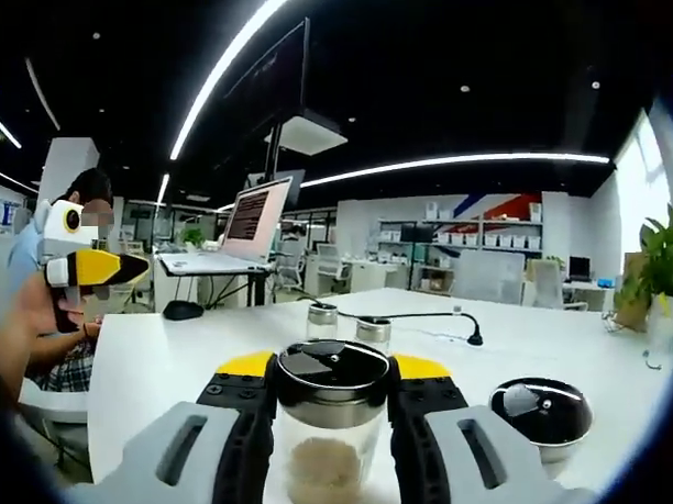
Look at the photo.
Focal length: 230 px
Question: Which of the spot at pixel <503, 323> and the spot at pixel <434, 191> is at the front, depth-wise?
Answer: The spot at pixel <503, 323> is closest.

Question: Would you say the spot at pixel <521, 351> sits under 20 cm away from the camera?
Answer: No.

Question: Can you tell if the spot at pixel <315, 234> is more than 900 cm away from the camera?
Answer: No.

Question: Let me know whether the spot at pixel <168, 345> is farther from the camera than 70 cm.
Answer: No.

